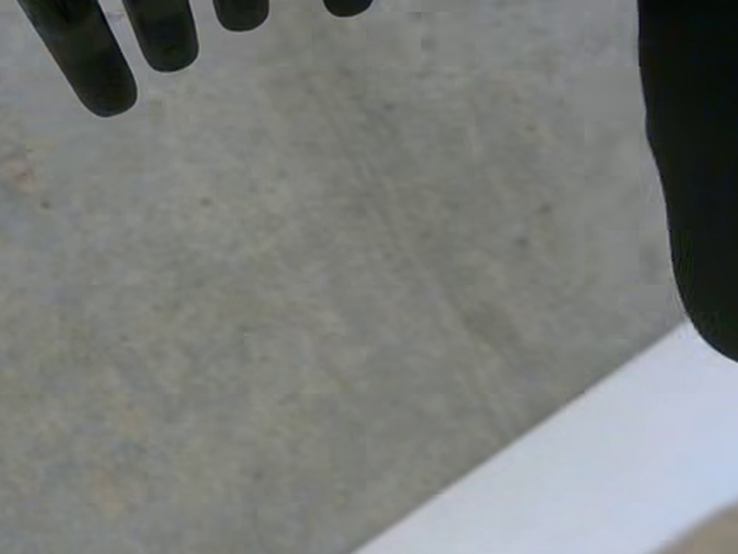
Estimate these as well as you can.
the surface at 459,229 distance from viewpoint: 60.7 centimeters.
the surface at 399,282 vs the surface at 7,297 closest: The surface at 7,297.
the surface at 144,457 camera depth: 53.4 centimeters.
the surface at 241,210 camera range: 56.0 centimeters.
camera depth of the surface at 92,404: 52.6 centimeters.
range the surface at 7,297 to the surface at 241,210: 19.2 centimeters.
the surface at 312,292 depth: 57.2 centimeters.
